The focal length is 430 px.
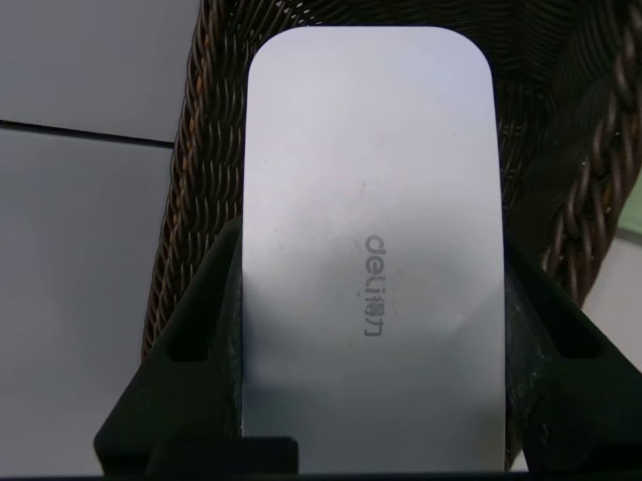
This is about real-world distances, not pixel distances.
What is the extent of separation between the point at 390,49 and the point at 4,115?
16.9cm

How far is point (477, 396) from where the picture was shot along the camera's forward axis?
0.098 meters

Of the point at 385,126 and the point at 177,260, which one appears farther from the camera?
the point at 177,260

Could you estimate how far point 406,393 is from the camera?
99 mm

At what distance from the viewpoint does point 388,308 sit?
0.100 metres

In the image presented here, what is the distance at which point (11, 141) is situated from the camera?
18.8 centimetres

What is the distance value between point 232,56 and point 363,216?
166 mm

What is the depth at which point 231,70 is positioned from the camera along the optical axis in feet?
0.758

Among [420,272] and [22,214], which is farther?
[22,214]

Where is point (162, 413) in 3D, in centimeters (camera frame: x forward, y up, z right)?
(7.2, -2.9, -2.6)

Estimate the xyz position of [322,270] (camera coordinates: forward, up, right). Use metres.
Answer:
(0.102, -0.007, 0.000)

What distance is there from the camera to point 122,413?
73 millimetres

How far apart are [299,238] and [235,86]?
0.534 feet

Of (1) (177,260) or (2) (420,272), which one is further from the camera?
(1) (177,260)

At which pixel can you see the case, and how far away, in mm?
[370,168], 103 mm

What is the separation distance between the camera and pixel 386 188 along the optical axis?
10.3 cm

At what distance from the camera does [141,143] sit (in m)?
0.230

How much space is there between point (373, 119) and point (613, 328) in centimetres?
19.4
